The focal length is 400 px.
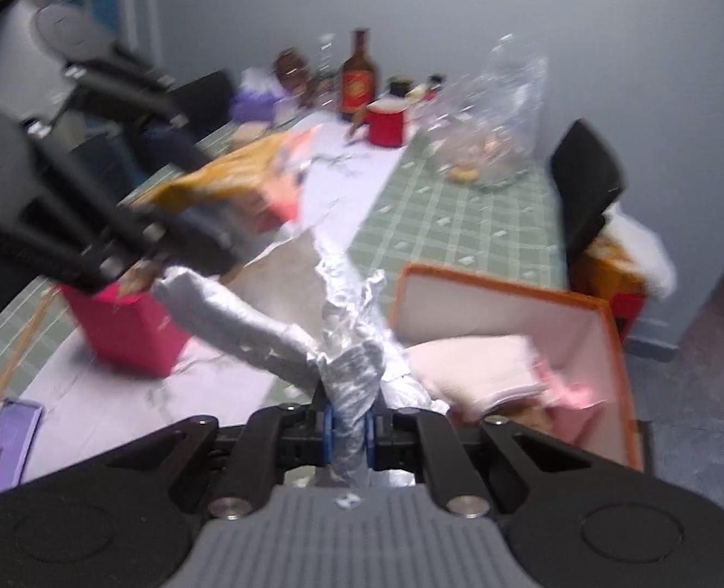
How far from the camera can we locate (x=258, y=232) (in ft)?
0.504

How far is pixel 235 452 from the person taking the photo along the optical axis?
73mm

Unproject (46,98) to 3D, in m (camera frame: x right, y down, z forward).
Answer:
(-0.117, -0.073, 0.104)

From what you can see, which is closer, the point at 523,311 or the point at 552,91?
the point at 523,311

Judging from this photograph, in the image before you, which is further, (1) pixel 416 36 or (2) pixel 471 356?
(1) pixel 416 36

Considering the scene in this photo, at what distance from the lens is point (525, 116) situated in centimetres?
81.3

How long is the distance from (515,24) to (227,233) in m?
1.045

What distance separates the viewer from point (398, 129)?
838mm

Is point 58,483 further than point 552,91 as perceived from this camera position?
No

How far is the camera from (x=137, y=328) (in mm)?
359

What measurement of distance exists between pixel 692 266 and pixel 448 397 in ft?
4.452

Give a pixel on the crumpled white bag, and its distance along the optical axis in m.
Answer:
[357,363], 0.113 m

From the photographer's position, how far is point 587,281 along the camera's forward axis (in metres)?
0.920

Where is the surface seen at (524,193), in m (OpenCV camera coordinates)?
(0.324, -0.200, 0.749)

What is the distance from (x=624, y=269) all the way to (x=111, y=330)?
1023 mm

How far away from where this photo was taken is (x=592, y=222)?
59.7 cm

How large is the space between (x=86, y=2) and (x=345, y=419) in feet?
6.532

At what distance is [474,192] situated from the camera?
2.427 ft
